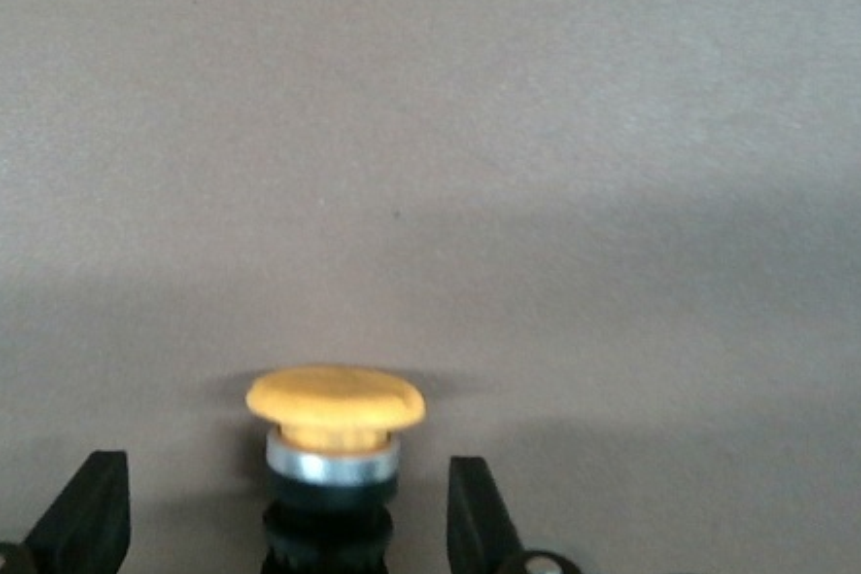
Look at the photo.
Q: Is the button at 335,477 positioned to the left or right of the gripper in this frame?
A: right
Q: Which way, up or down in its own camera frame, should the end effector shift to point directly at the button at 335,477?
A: up
